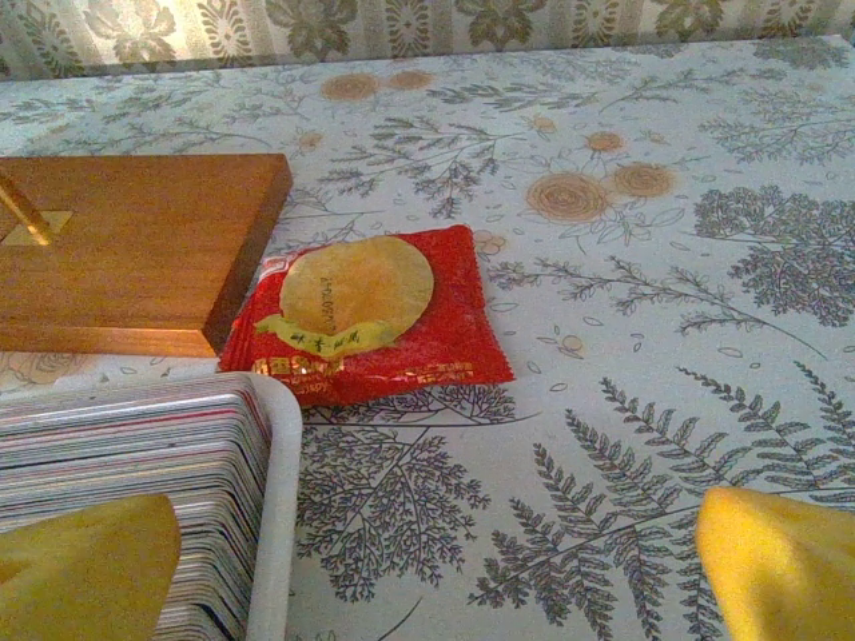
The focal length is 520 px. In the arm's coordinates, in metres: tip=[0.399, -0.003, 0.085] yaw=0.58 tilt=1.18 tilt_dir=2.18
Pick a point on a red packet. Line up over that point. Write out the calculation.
Red packet: at (361, 314)
Where the gripper would land: (452, 615)
Offset right in the image: about -0.029 m
Offset up in the image: about 0.097 m
Image right, in the arm's axes = (cos(yaw), sin(yaw)) = (cos(0.58), sin(0.58)) = (0.836, 0.548)
Image up, in the arm's axes = (-sin(yaw), cos(yaw)) = (-0.548, 0.836)
Move = offset right * image right + offset up * image up = -0.029 * (0.836, 0.548) + 0.097 * (-0.548, 0.836) = (-0.077, 0.065) m
Target = tip + move = (0.399, -0.003) + (-0.077, 0.065) = (0.322, 0.062) m
Length of the move = sqrt((-0.077)^2 + 0.065^2) = 0.101 m
Lined up to begin with (within 0.02 m)? 0.101 >= 0.02, so no
